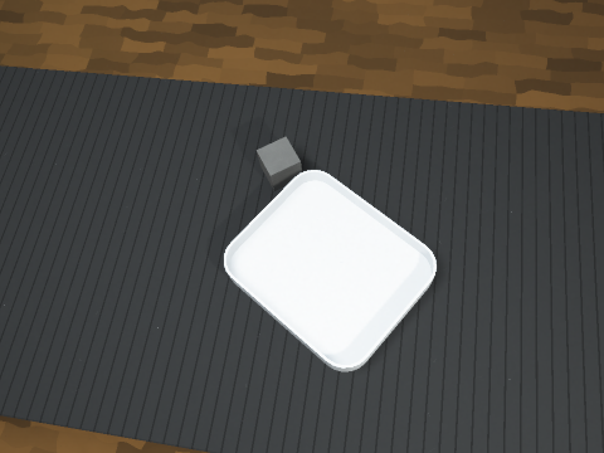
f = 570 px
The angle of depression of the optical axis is 66 degrees.
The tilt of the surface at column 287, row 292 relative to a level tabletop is 0 degrees.
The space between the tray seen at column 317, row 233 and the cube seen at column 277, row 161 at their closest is 7 mm.
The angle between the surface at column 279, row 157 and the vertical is 90 degrees.
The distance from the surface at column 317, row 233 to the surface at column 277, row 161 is 121 mm.
